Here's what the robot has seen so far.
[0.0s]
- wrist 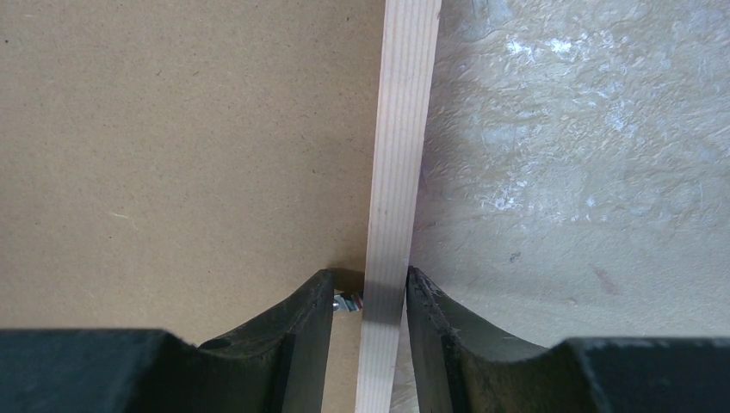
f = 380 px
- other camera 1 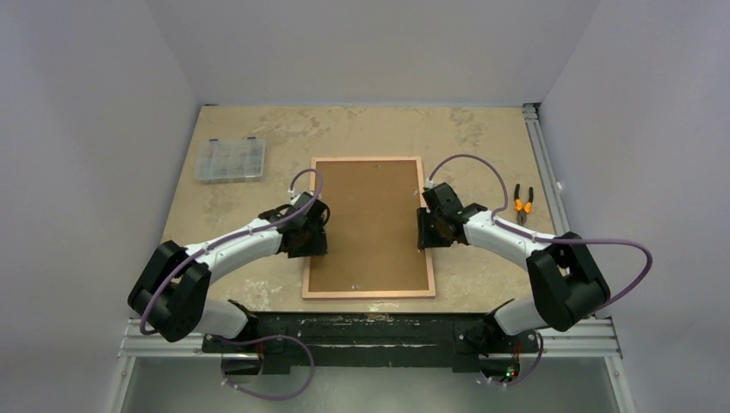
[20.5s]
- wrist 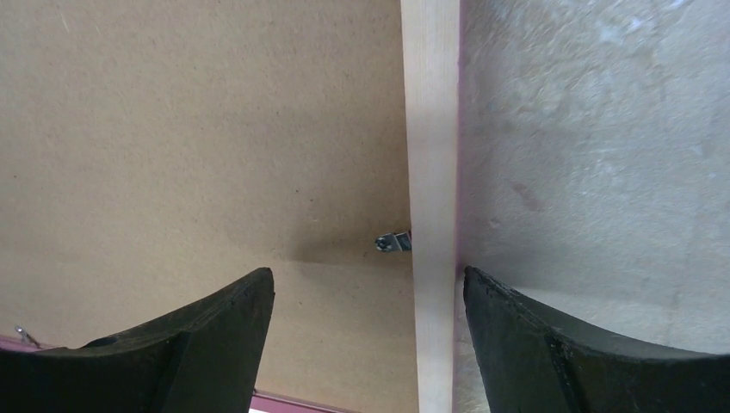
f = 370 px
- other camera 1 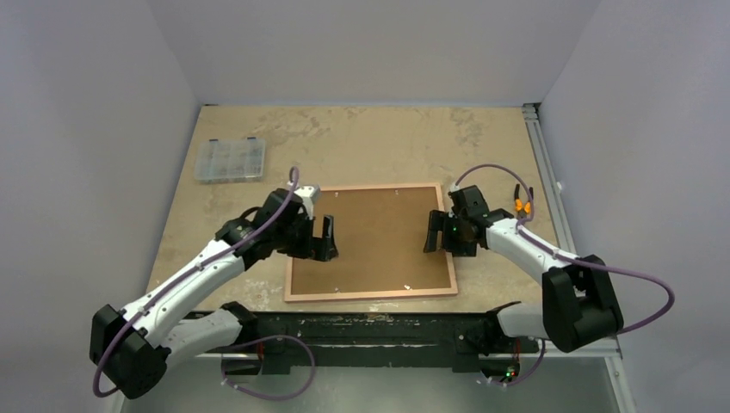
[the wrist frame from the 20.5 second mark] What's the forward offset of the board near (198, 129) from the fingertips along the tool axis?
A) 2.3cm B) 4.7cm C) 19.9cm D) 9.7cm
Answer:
B
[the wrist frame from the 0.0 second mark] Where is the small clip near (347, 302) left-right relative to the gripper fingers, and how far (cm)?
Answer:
Left by 0.9cm.
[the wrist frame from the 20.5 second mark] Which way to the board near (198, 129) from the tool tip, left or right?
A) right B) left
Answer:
B
